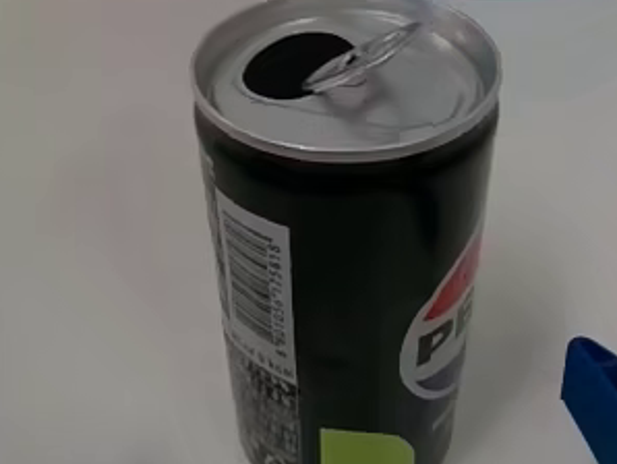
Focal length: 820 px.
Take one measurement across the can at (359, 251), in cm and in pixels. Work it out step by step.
Actual size ≈ 4.7 cm
Opposite edges: (216, 251), (479, 251)
Apparent size = 479 − 216 = 263 px
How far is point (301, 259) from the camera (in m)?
0.131
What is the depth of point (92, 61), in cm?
34.1
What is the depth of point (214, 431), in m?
0.197
